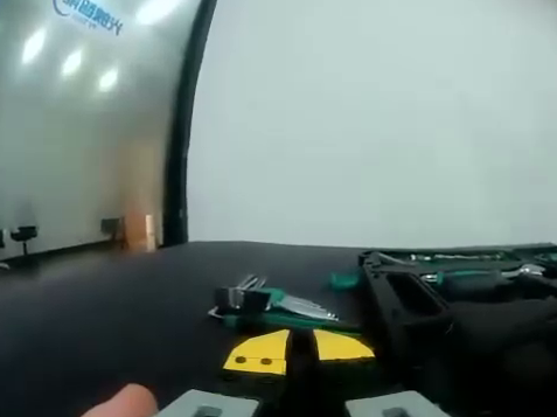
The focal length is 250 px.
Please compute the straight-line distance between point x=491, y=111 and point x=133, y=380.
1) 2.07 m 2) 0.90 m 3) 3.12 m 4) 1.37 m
2
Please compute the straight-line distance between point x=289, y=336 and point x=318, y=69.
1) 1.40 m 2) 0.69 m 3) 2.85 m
2
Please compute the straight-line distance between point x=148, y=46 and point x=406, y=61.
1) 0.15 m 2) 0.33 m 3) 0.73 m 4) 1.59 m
3
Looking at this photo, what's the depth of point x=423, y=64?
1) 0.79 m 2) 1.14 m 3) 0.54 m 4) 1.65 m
3
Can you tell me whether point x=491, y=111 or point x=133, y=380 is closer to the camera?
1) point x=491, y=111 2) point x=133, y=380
2
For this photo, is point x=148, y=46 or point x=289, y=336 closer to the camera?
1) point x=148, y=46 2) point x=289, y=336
2
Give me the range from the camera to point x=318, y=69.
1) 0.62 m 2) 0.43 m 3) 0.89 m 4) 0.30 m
1
